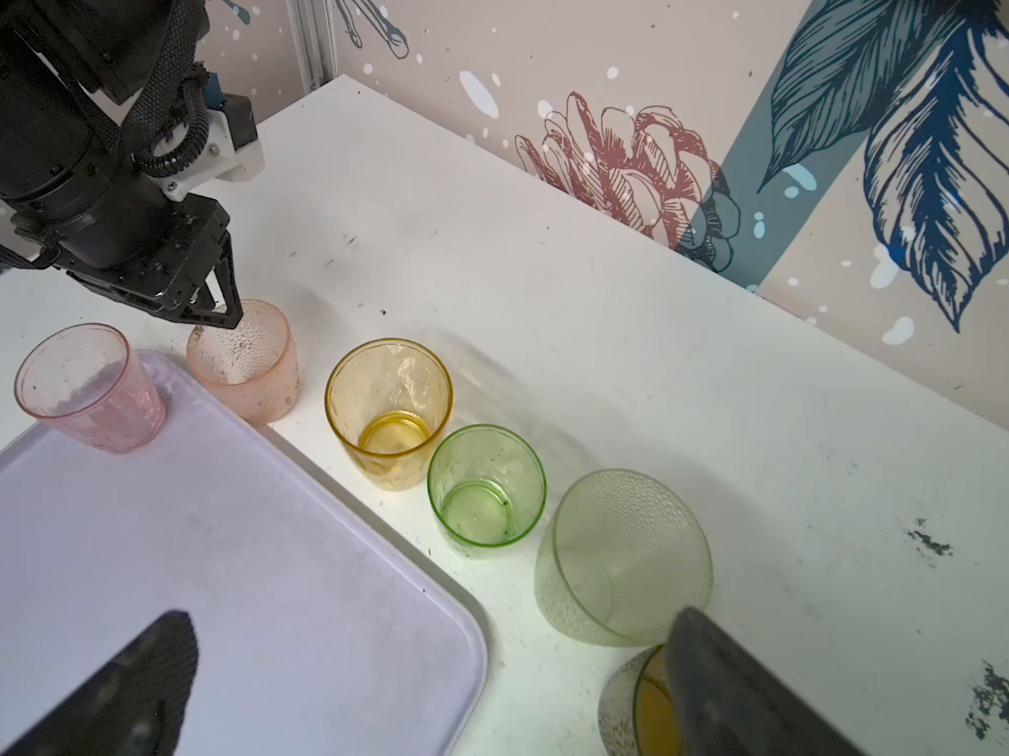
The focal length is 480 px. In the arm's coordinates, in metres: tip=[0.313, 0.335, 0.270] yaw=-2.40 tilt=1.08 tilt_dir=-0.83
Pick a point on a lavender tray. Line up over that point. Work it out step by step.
Lavender tray: pixel (121, 568)
Where the gripper would land: (429, 692)
Error right in the image ≈ -0.217 m
Error up in the image ≈ 0.070 m
Image right, in the arm's axes = (cos(yaw), sin(yaw)) = (cos(-2.40), sin(-2.40)) = (-0.737, -0.675)
Image up, in the arm's axes = (-sin(yaw), cos(yaw)) = (0.675, -0.737)
Move = error right × image right + error up × image up = -0.217 × (-0.737, -0.675) + 0.070 × (0.675, -0.737) = (0.207, 0.095) m
Target = tip + move = (0.313, 0.335) + (0.207, 0.095) = (0.520, 0.430) m
Distance to move = √(0.207² + 0.095²) = 0.228 m
Already lined up (within 0.02 m)? 0.228 ≥ 0.02, so no
